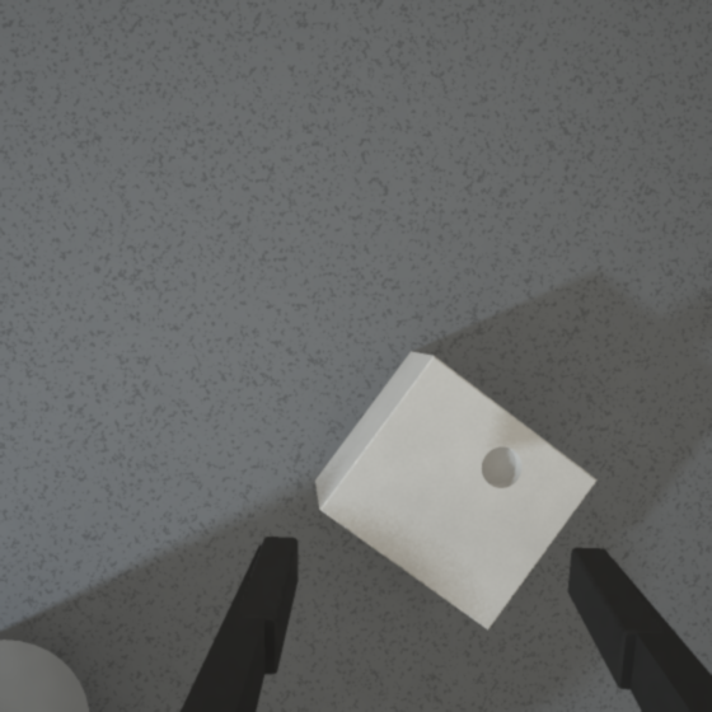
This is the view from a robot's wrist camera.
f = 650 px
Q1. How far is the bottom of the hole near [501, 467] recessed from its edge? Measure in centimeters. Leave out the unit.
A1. 0.5

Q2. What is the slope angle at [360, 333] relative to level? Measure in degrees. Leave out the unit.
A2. 0

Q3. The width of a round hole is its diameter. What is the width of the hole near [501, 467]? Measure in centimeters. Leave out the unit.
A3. 1.2

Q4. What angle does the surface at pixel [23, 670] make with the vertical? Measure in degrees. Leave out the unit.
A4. 7

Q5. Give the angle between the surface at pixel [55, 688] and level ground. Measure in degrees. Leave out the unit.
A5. 83

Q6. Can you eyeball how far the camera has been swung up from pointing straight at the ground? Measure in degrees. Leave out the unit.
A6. 6

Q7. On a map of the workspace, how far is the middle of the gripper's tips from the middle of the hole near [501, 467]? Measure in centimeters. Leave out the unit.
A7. 3.2

